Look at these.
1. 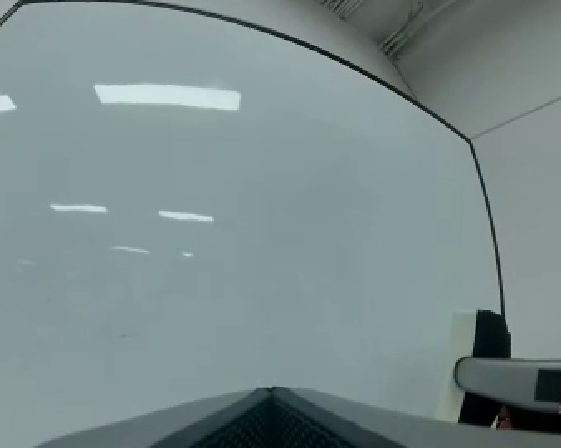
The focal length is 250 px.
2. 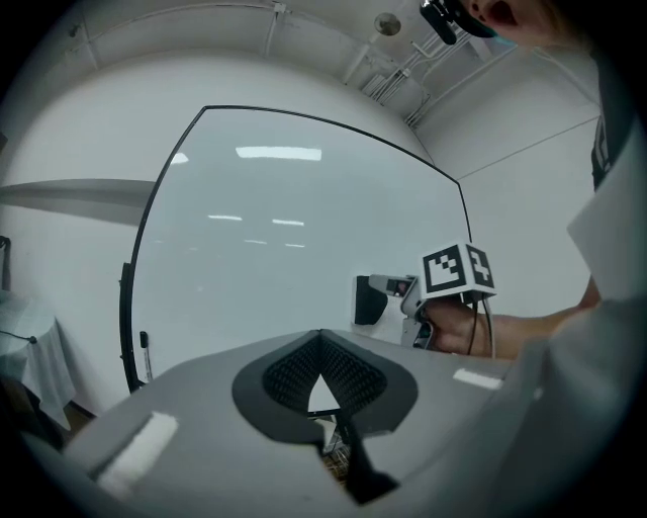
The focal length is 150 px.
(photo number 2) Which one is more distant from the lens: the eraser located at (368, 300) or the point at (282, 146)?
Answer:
The point at (282, 146) is deeper.
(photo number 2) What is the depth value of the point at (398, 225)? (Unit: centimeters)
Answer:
42.3 cm or so.
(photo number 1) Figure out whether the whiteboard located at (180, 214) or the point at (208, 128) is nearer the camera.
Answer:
The whiteboard located at (180, 214) is closer to the camera.
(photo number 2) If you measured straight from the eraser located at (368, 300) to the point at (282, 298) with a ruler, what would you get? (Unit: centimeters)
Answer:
They're about 18.3 cm apart.
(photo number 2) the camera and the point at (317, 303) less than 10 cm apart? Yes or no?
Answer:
No.
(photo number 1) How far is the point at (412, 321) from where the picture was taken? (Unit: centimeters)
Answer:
34.4 cm, roughly.
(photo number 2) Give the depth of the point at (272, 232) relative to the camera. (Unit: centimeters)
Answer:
About 32.5 cm.
